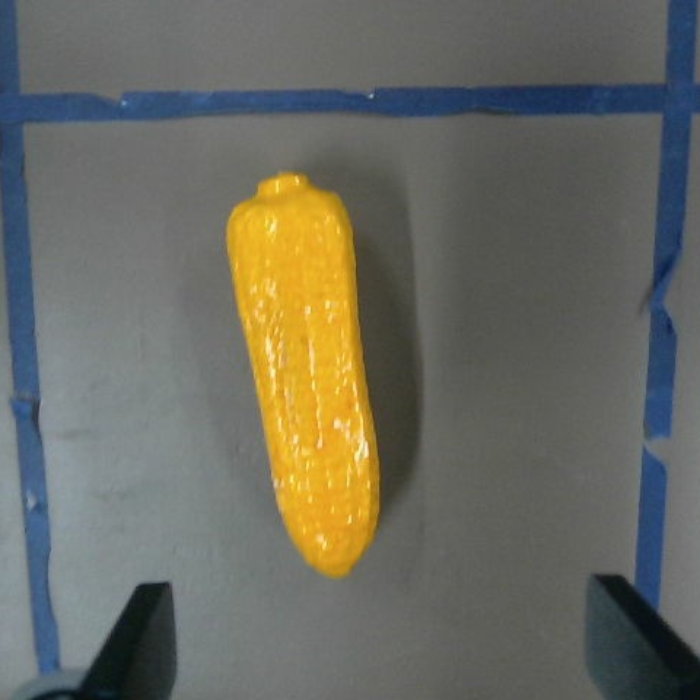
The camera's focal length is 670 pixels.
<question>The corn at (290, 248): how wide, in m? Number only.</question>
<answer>0.036</answer>
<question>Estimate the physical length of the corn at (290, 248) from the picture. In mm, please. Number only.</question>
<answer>135</answer>
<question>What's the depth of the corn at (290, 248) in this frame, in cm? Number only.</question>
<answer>20.9</answer>
